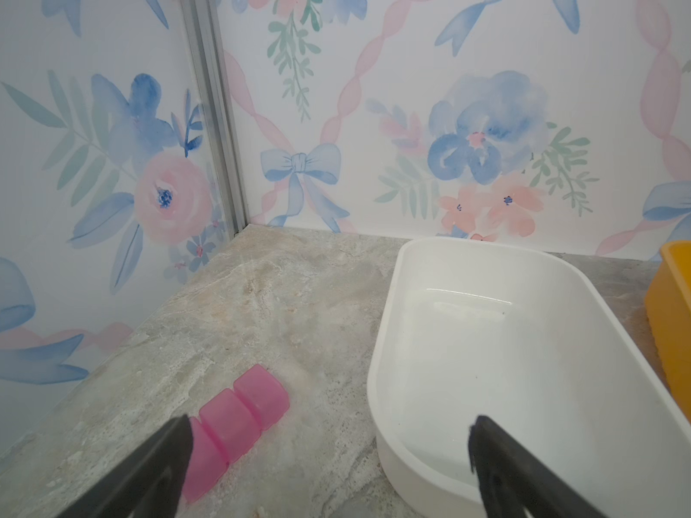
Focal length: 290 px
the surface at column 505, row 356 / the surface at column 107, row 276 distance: 0.426 m
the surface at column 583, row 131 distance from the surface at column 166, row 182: 0.561 m
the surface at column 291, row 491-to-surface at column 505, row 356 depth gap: 0.092 m
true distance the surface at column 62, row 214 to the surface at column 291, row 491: 0.313 m
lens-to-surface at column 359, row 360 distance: 0.270 m
